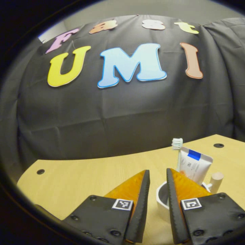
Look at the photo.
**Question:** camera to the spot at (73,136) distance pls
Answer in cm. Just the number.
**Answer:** 60.1

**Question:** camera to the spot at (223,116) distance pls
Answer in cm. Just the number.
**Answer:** 59.2

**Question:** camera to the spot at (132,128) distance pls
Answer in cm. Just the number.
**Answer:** 60.9

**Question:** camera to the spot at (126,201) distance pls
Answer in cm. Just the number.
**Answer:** 6.2

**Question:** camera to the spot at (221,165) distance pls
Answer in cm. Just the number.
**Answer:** 23.5

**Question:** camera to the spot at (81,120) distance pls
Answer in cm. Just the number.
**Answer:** 60.8

